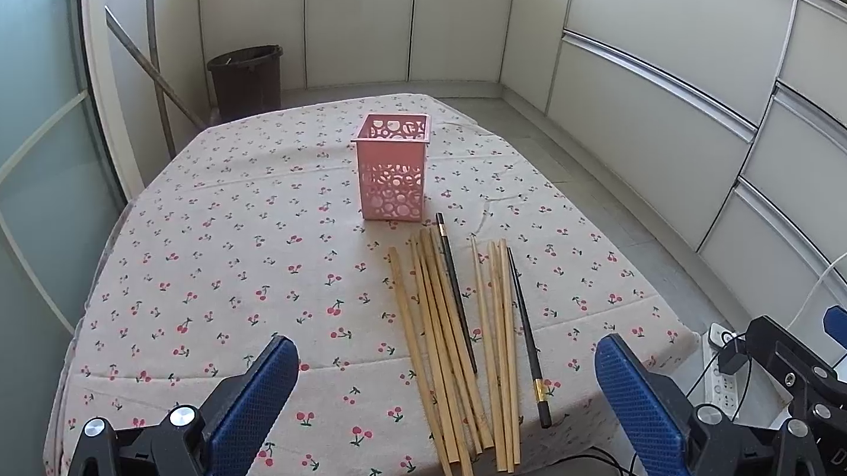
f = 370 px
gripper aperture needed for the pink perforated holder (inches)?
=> Around 2.7 inches, I'd say.
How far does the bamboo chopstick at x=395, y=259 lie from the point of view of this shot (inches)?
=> The depth is 14.2 inches.
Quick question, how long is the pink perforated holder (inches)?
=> About 4.8 inches, I think.
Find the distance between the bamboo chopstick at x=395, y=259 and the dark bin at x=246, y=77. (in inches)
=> The distance is about 36.0 inches.
